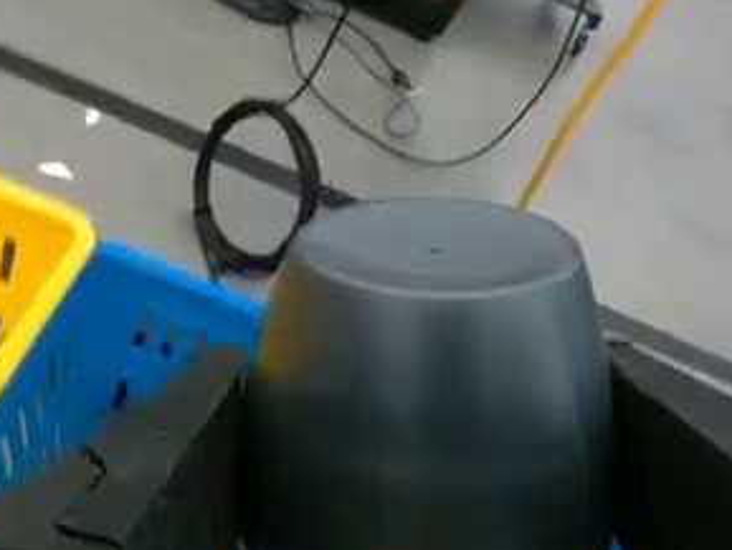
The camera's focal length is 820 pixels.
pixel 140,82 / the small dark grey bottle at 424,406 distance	1.67 m
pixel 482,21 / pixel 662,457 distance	2.45 m
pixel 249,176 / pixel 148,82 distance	0.32 m
